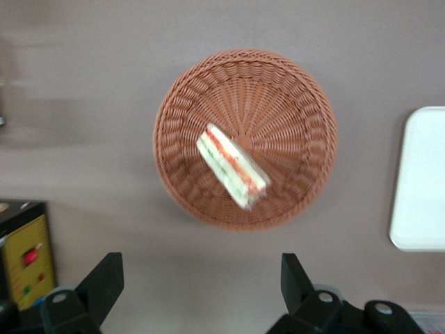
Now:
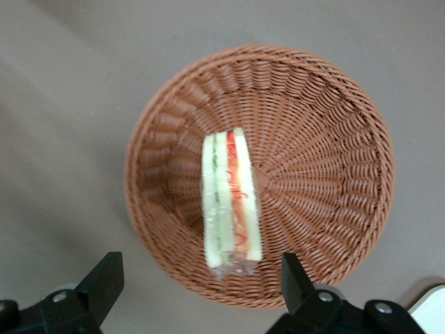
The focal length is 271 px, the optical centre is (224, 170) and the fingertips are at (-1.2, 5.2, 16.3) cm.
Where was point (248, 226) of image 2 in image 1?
[247, 172]
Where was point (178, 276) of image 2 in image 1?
[232, 226]
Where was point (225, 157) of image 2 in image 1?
[213, 145]
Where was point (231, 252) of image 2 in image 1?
[248, 191]
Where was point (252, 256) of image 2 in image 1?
[260, 185]
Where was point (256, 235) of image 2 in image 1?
[255, 173]
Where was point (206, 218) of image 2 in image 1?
[224, 184]
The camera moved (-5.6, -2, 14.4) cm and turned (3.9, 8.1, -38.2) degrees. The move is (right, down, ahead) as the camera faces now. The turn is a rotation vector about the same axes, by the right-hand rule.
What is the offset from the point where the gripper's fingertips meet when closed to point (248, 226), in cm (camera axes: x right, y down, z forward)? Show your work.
In image 1: (247, 172)
Lens distortion: small
Without the rotation = (247, 172) rotated by (-3.9, -8.1, 38.2) degrees = (199, 191)
Parallax in x = 199 - 248 = -49 px
Pixels from centre = 199 - 224 = -25 px
Depth = (focal length * move right - pixels from centre * move ahead) / parallax = (271 * (-5.6) - (-25) * 14.4) / (-49) = (-1517.6 - (-360)) / (-49) = -1157.6 / (-49) = 23.6 cm
Right of the camera = (x - centre x) * depth / focal length = (248 - 224) * 23.6 / 271 = 2.1 cm
Down from the camera = (y - centre y) * depth / focal length = (226 - 170) * 23.6 / 271 = 4.9 cm
Offset = (right, down, depth) - fingertips = (2.1, 4.9, 23.6) - (-1.2, 5.2, 16.3) = (3.3, -0.3, 7.3) cm
Would closing now pinch that exact spot? no
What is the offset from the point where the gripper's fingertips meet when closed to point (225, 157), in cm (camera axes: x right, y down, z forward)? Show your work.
In image 1: (213, 145)
Lens distortion: small
Without the rotation = (213, 145) rotated by (-3.9, -8.1, 38.2) degrees = (189, 148)
Parallax in x = 189 - 225 = -36 px
Pixels from centre = 189 - 224 = -35 px
Depth = (focal length * move right - pixels from centre * move ahead) / parallax = (271 * (-5.6) - (-35) * 14.4) / (-36) = (-1517.6 - (-504)) / (-36) = -1013.6 / (-36) = 28.2 cm
Right of the camera = (x - centre x) * depth / focal length = (225 - 224) * 28.2 / 271 = 0.1 cm
Down from the camera = (y - centre y) * depth / focal length = (157 - 170) * 28.2 / 271 = -1.4 cm
Offset = (right, down, depth) - fingertips = (0.1, -1.4, 28.2) - (-1.2, 5.2, 16.3) = (1.3, -6.6, 11.9) cm
Would closing now pinch that exact spot? no
